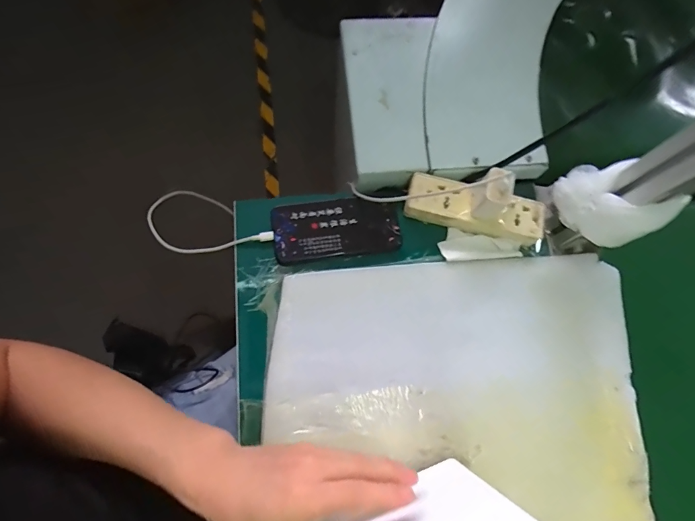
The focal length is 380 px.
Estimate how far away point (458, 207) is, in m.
0.451
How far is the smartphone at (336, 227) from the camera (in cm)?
46.3
